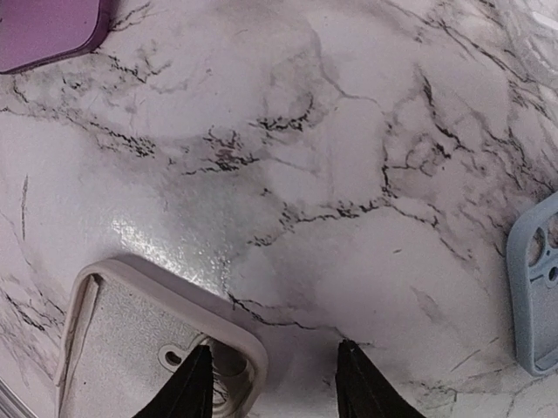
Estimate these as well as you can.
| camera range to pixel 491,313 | 9.0 centimeters |
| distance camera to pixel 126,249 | 9.8 centimeters |
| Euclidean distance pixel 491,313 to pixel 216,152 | 11.8 centimeters |
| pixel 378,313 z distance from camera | 9.2 centimeters |
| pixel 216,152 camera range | 9.4 centimeters |
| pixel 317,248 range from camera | 9.3 centimeters |
